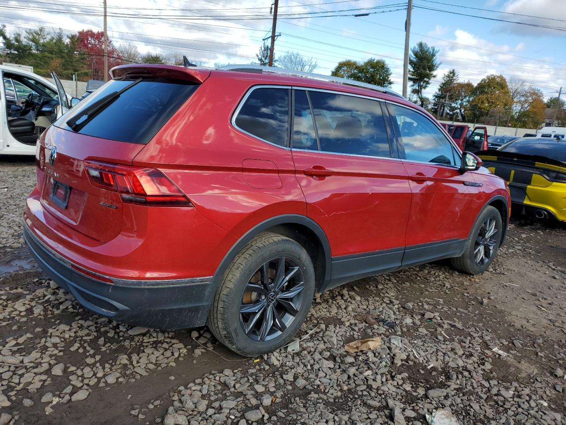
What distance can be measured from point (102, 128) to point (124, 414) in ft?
5.24

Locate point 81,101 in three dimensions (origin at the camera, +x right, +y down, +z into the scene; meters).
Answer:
(-1.52, -0.83, 3.09)

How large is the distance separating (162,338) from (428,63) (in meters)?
73.9

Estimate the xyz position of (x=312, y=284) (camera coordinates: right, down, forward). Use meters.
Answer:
(0.21, 0.51, 2.91)

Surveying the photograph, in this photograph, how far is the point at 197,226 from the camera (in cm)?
222

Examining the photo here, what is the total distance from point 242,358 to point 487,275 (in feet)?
11.1

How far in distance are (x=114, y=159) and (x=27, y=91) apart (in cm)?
847

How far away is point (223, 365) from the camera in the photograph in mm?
2666

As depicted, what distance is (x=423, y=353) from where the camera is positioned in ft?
9.87

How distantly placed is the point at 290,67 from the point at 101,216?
4226 centimetres

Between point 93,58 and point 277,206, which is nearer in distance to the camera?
point 277,206

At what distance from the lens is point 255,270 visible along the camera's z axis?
8.29ft

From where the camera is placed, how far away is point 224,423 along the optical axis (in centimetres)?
218

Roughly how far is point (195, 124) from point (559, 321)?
145 inches

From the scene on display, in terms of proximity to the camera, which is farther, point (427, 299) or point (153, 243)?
point (427, 299)

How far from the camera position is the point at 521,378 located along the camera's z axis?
2.82 metres

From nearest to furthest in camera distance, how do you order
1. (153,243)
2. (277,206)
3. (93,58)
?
(153,243) < (277,206) < (93,58)

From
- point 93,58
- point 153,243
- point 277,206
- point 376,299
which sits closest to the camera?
point 153,243

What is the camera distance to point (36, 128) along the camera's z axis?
335 inches

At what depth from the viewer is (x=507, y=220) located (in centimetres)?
501

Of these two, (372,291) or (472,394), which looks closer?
(472,394)

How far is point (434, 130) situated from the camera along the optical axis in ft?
13.1

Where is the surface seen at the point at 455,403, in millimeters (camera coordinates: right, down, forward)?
(1045, 1158, 2496)
